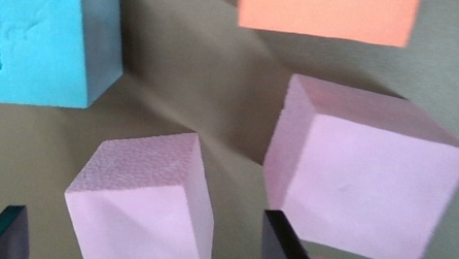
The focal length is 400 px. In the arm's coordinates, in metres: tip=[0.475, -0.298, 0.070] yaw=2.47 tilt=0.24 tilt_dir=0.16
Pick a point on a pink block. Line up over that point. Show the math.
Pink block: pixel (139, 205)
Where the gripper would land: (154, 204)
Gap right in the picture ~ -0.008 m
Gap up in the picture ~ -0.001 m
Picture right, in the arm's axes = (cos(yaw), sin(yaw)) = (cos(2.47), sin(2.47)) = (-0.783, 0.622)
Picture up, in the arm's axes = (-sin(yaw), cos(yaw)) = (-0.622, -0.783)
Move = gap right * picture right + gap up * picture up = -0.008 * (-0.783, 0.622) + (-0.001) * (-0.622, -0.783) = (0.007, -0.004) m
New position = tip + move = (0.475, -0.298) + (0.007, -0.004) = (0.482, -0.302) m
Length of the move = sqrt(0.007**2 + (-0.004)**2) = 0.008 m
Lined up before moving (within 0.02 m)? 0.008 < 0.02, so yes
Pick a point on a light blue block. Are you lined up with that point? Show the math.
Light blue block: pixel (38, 25)
Where the gripper would land: (154, 204)
Gap right in the picture ~ -0.048 m
Gap up in the picture ~ 0.082 m
Picture right, in the arm's axes = (cos(yaw), sin(yaw)) = (cos(2.47), sin(2.47)) = (-0.783, 0.622)
Picture up, in the arm's axes = (-sin(yaw), cos(yaw)) = (-0.622, -0.783)
Move = gap right * picture right + gap up * picture up = -0.048 * (-0.783, 0.622) + 0.082 * (-0.622, -0.783) = (-0.013, -0.094) m
New position = tip + move = (0.475, -0.298) + (-0.013, -0.094) = (0.462, -0.392) m
Length of the move = sqrt((-0.013)**2 + (-0.094)**2) = 0.095 m
Lined up (within 0.02 m)? 0.095 >= 0.02, so no
